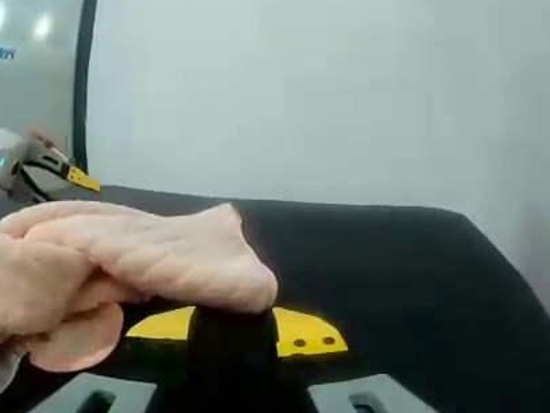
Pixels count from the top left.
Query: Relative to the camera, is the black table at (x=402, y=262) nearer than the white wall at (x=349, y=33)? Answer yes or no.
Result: Yes.
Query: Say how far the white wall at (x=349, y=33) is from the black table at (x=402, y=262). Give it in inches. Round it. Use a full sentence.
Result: The black table at (x=402, y=262) lies at a distance from the white wall at (x=349, y=33) of about 20 in.
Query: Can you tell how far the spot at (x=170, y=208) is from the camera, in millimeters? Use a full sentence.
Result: The spot at (x=170, y=208) sits 550 mm from the camera.
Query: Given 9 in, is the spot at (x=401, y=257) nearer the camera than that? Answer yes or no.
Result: No.
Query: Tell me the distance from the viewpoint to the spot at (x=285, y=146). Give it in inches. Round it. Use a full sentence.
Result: Relative to the camera, the spot at (x=285, y=146) sits at a depth of 25 in.
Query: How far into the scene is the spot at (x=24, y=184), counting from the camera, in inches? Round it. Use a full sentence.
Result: The range from the camera to the spot at (x=24, y=184) is 11 in.
